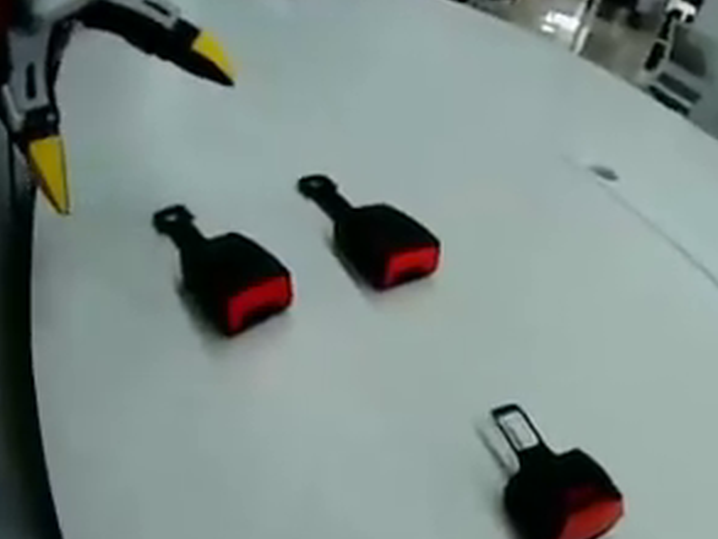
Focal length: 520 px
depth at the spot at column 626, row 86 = 1086 millimeters
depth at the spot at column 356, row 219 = 369 millimeters
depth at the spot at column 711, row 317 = 384 millimeters
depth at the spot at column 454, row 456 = 251 millimeters
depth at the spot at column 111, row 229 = 381 millimeters
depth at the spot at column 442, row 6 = 1482 millimeters
